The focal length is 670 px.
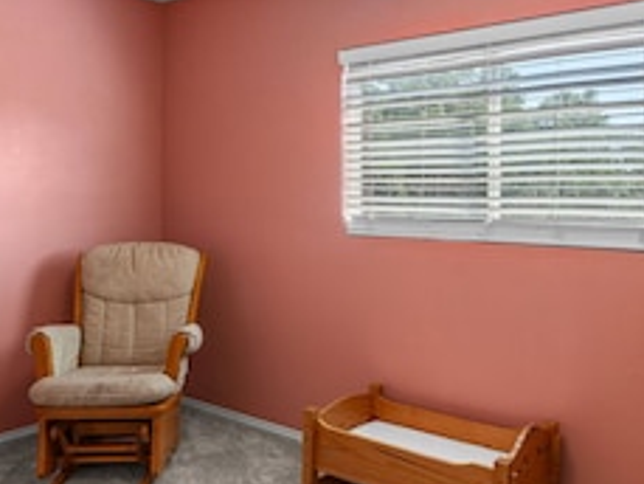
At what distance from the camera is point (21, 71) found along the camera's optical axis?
128 inches

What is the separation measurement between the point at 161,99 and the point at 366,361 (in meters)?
1.97

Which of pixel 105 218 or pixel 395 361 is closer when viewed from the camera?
pixel 395 361

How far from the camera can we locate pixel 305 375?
3323 millimetres

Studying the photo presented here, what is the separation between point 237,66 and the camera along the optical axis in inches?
138

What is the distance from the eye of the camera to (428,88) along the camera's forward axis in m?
2.81

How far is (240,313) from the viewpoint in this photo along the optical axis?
3594 mm

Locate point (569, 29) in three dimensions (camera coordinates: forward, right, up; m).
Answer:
(2.36, 0.90, 0.78)

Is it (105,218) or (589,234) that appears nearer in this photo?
(589,234)

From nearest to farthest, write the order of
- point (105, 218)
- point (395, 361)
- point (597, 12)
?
point (597, 12) → point (395, 361) → point (105, 218)

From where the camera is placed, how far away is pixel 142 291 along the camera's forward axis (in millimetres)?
3363

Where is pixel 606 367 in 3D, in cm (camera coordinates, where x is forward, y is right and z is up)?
(238, 100, -43)

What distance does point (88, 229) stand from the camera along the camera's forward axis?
361 centimetres

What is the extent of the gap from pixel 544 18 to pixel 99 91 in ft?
7.67

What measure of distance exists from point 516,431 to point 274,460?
113 centimetres

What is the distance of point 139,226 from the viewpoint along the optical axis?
386 cm

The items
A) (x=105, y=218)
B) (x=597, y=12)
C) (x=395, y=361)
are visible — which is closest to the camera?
(x=597, y=12)

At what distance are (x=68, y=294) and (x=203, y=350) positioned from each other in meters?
0.78

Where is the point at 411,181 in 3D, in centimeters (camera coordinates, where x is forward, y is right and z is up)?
(291, 40, 28)

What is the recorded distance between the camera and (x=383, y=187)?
119 inches

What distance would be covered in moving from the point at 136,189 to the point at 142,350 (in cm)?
98

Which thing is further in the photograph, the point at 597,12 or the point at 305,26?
the point at 305,26

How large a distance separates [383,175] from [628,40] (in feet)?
3.78
